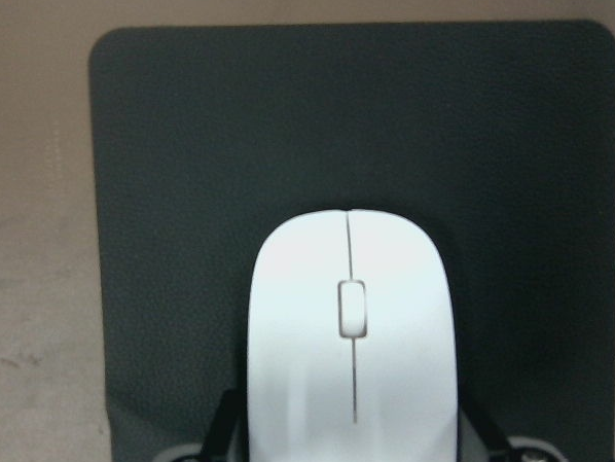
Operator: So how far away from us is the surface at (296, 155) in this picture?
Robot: 15.0cm
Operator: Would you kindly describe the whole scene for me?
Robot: A white computer mouse sits on a black mat with rounded corners and a leathery texture. The mat lies on a brownish-grey surface, and parts of what looks like a gripper show at the bottom edge.
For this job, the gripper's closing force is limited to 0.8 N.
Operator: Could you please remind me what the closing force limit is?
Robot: 0.8 N
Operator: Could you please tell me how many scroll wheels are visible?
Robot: There is one scroll wheel visible.
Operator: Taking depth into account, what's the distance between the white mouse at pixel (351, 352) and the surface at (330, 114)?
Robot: 7.2cm
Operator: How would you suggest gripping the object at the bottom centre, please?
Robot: Gently, by its left and right sides.
